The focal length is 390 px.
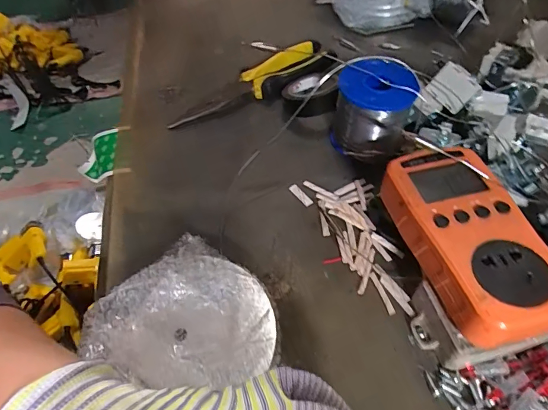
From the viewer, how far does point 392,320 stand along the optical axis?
0.883 ft

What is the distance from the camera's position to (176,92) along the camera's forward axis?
0.412 m

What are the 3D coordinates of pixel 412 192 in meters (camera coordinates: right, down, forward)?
(0.090, -0.008, 0.255)

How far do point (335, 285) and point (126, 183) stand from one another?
7.89 inches

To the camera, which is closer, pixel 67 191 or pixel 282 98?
pixel 282 98

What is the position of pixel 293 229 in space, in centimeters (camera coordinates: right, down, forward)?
(1.6, 2.0, 31.8)

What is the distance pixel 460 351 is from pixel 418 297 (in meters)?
0.044

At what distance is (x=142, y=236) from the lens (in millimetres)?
317

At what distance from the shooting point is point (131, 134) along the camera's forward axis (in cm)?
38.0

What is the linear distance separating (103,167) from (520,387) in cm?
36.7

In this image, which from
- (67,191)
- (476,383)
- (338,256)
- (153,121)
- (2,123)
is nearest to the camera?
(476,383)

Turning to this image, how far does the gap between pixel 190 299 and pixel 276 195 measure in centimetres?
13.0

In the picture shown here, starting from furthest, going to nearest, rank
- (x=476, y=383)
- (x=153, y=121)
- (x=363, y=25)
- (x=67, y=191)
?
1. (x=67, y=191)
2. (x=363, y=25)
3. (x=153, y=121)
4. (x=476, y=383)

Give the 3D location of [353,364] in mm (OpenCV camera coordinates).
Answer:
(51, 102, 252)

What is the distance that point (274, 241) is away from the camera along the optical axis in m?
0.309

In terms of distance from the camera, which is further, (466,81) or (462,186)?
(466,81)

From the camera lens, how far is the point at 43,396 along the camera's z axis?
0.176 metres

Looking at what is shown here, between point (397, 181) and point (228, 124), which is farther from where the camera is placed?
point (228, 124)

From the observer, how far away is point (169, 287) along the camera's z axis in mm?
233

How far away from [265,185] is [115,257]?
0.135m

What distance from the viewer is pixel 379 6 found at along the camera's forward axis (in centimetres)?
47.5

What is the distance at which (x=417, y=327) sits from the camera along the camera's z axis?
26.2cm

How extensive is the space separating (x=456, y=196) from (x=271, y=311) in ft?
0.456
